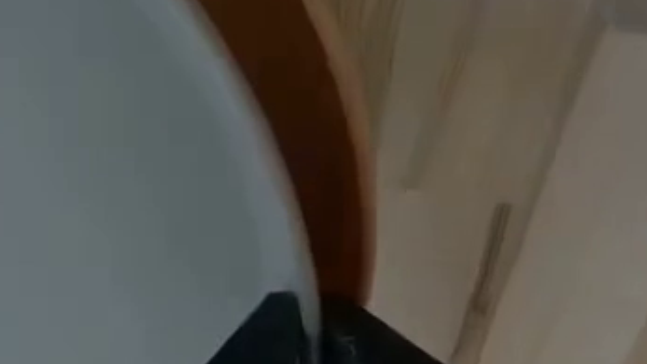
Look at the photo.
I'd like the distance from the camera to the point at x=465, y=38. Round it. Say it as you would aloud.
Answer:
fifteen centimetres
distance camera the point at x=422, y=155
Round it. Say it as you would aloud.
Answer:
seventeen centimetres
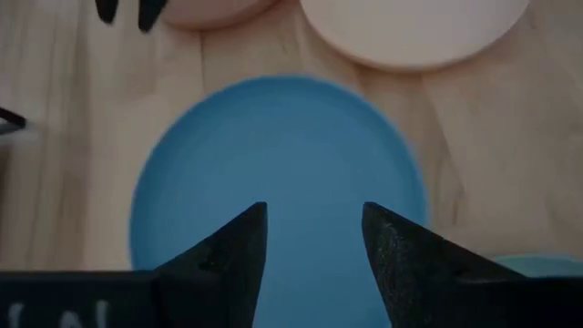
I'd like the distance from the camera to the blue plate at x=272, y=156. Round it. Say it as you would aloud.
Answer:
twenty-three centimetres
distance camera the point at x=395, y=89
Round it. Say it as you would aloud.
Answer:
twenty-three centimetres
